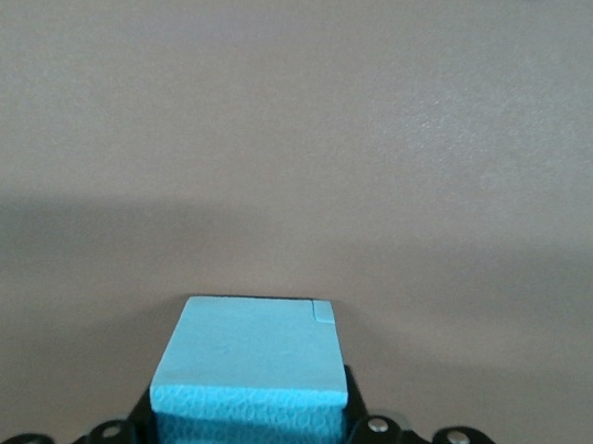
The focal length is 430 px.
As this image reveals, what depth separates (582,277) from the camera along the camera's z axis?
191 mm

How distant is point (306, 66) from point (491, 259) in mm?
114

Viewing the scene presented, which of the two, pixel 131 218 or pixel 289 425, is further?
pixel 131 218

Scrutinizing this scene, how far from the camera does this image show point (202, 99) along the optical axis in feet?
0.57

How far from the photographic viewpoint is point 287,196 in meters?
0.18

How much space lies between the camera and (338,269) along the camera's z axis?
184 mm

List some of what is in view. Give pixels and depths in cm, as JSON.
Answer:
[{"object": "light blue block", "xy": [248, 357], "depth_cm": 13.0}]

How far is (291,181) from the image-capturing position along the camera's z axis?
0.18 meters

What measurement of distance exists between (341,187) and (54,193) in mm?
120

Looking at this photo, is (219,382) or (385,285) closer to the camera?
(219,382)

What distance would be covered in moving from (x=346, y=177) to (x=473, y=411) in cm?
12.2

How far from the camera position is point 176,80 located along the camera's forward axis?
172 mm

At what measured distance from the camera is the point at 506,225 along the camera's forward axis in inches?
7.35

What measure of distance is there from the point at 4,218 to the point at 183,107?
8.8 cm

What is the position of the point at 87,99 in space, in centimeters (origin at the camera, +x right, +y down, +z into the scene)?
(-8.5, -5.0, 17.1)

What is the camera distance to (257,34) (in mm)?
172

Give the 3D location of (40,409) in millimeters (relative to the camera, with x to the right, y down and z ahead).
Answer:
(-113, 83, 183)
